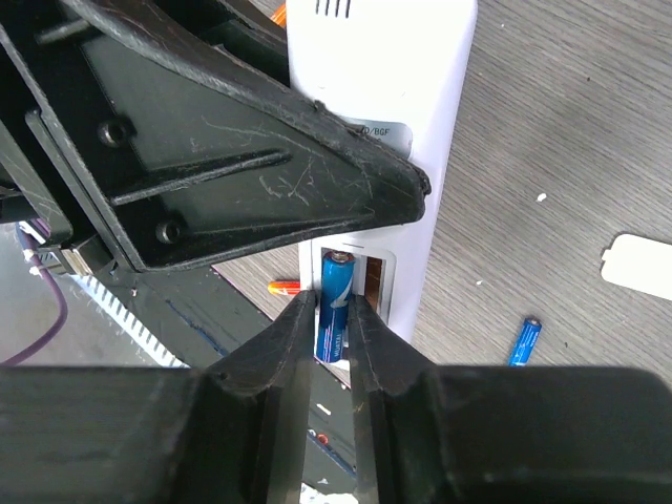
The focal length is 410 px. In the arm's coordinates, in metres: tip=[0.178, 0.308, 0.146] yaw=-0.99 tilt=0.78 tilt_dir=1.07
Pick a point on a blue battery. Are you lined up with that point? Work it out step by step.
Blue battery: pixel (337, 263)
Going straight down, the gripper lands at: (329, 301)
Offset right in the picture ≈ 0.009 m
Offset up in the picture ≈ 0.018 m
Picture right, in the arm's axes = (cos(yaw), sin(yaw)) = (cos(-0.99), sin(-0.99)) = (0.549, -0.836)
Picture up, in the arm's axes = (-sin(yaw), cos(yaw)) = (0.836, 0.549)
Move = offset right × picture right + offset up × picture up = 0.009 × (0.549, -0.836) + 0.018 × (0.836, 0.549) = (0.020, 0.002) m
Goal = tip + move = (0.178, 0.308) + (0.020, 0.002) = (0.198, 0.310) m
Length of the move = √(0.020² + 0.002²) = 0.02010 m
Lined up (within 0.02 m)? 0.02010 ≥ 0.02, so no
